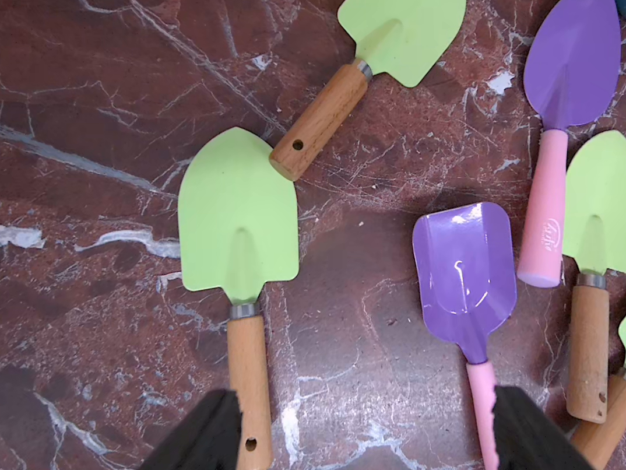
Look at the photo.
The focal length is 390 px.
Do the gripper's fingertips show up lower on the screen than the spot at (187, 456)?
no
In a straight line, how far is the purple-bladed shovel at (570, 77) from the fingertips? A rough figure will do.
~28 cm
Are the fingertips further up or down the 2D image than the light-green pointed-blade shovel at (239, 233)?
down
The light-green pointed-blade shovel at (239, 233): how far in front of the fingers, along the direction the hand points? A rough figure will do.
~15 cm
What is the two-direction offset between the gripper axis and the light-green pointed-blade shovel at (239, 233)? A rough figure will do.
left by 8 cm, down by 5 cm
